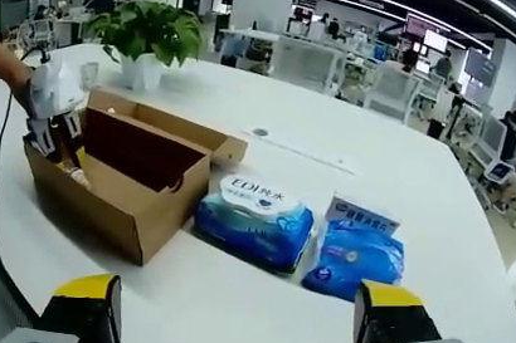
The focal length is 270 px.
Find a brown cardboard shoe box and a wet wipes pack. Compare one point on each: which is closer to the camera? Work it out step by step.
Brown cardboard shoe box: pixel (145, 158), depth ≈ 42.7 cm
Wet wipes pack: pixel (259, 221), depth ≈ 31.4 cm
Comparison: 31.4 < 42.7
Answer: wet wipes pack
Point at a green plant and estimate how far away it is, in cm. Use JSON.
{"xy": [140, 29], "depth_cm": 67.8}
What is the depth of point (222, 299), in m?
0.28
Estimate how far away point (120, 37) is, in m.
0.69
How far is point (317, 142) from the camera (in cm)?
67.0
